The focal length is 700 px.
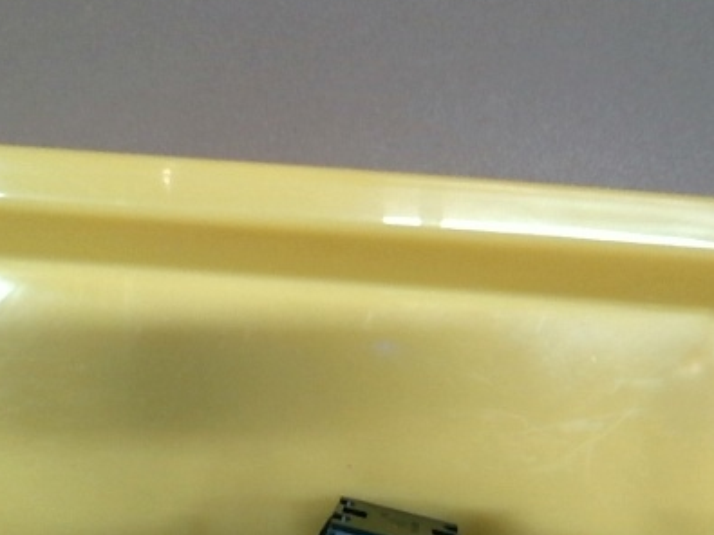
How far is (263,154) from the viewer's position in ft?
0.624

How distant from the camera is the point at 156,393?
7.34 inches

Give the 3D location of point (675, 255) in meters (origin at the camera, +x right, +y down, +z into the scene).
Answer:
(0.071, -0.003, 0.150)

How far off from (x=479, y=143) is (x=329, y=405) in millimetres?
79

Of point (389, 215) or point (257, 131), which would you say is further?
point (257, 131)

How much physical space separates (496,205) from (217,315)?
0.260 feet

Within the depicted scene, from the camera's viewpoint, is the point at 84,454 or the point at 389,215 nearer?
the point at 389,215

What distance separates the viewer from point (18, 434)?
7.42 inches

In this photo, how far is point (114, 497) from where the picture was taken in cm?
18.5

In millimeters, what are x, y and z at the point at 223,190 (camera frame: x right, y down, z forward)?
(-29, -16, 157)

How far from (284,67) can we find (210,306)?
66 mm

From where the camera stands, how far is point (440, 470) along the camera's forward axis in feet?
0.587

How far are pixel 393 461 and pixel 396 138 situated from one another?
8.5cm

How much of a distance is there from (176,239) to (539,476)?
0.109 metres

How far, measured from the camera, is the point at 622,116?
183 mm

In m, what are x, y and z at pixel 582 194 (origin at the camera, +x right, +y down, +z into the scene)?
(0.049, -0.016, 0.149)

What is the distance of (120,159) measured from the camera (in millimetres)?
159

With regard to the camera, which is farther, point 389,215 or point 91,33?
point 91,33

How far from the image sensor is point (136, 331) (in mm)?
188

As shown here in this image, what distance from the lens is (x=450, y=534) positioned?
16.7 centimetres

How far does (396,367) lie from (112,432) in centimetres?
7.7
